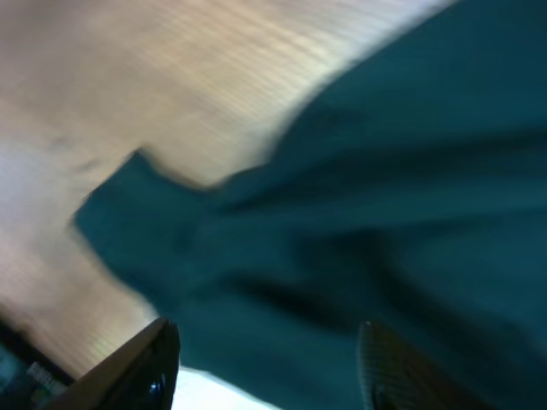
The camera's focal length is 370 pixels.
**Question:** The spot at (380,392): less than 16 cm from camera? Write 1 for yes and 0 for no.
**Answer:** 1

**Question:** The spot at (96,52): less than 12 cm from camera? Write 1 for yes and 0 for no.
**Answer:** 0

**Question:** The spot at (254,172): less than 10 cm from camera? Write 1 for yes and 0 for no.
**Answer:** 0

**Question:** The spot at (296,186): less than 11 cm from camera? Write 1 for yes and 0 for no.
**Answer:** 0

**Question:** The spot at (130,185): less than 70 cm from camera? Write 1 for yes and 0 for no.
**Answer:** 1

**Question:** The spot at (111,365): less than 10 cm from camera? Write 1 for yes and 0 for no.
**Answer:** 1

